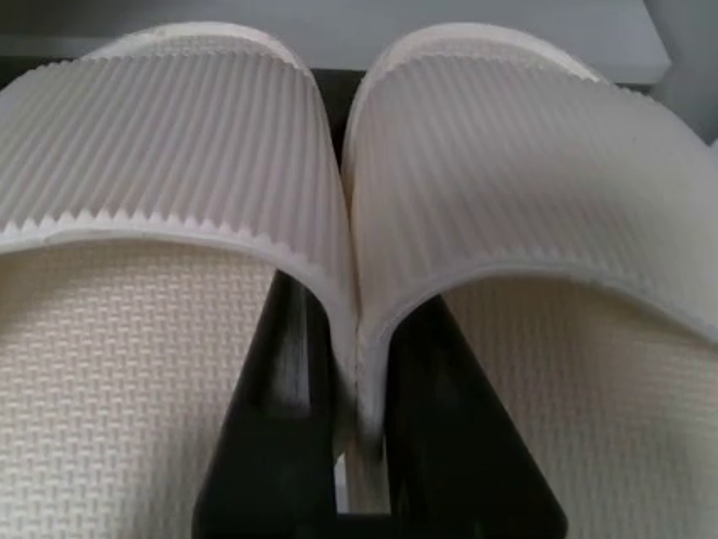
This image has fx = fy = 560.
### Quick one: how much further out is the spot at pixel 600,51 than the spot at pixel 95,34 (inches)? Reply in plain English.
About 1.4 inches further away.

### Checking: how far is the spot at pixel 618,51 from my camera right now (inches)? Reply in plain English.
The spot at pixel 618,51 sits about 10.3 inches away.

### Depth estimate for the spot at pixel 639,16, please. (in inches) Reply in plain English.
The depth is 10.4 inches.

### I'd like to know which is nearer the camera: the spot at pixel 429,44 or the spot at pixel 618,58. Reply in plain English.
It looks like the spot at pixel 429,44 is nearer.

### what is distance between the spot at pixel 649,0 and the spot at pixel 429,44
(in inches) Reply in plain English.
Roughly 5.9 inches in a straight line.

